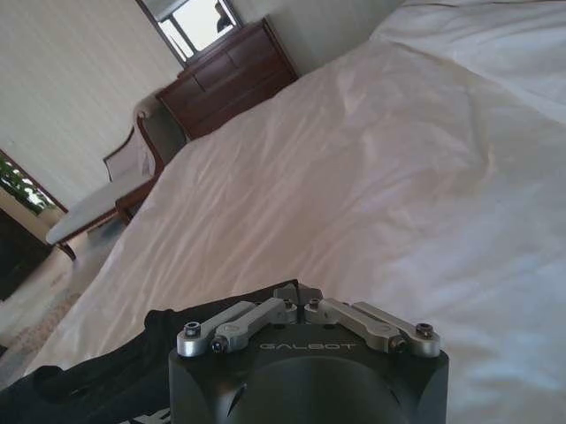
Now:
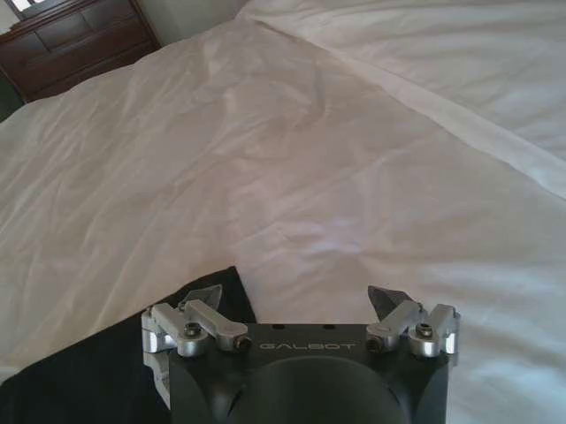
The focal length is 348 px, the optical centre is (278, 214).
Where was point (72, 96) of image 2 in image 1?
[220, 137]
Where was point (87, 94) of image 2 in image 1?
[232, 136]
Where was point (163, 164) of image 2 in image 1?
[300, 221]
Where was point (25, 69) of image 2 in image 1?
[186, 108]
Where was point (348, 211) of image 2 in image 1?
[533, 320]
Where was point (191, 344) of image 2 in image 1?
moved
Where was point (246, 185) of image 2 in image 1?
[391, 258]
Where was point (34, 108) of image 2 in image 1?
[190, 150]
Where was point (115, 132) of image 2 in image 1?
[256, 179]
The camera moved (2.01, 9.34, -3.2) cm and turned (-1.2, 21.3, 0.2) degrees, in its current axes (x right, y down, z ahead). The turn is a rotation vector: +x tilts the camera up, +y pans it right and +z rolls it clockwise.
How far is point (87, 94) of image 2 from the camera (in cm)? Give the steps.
Match in image 1: (232, 136)
Lens distortion: small
With the camera's turn undone = (232, 136) rotated by (1.2, -21.3, -0.2) degrees = (85, 118)
Parallax in y = 118 - 94 = 24 px
Pixels from centre = 118 - 214 = -96 px
Depth = (focal length × move down - pixels from centre × move ahead) / parallax = (348 × 9.34 - (-96) × (-3.2)) / 24 = (3250.32 - 307.2) / 24 = 2943.12 / 24 = 122.6 cm
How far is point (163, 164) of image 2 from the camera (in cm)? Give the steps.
Match in image 1: (300, 221)
Lens distortion: small
With the camera's turn undone = (300, 221) rotated by (1.2, -21.3, -0.2) degrees = (167, 214)
Parallax in y = 214 - 164 = 50 px
Pixels from centre = 214 - 214 = 0 px
Depth = (focal length × move down - pixels from centre × move ahead) / parallax = (348 × 9.34 - 0 × (-3.2)) / 50 = (3250.32 - 0) / 50 = 3250.32 / 50 = 65.0 cm
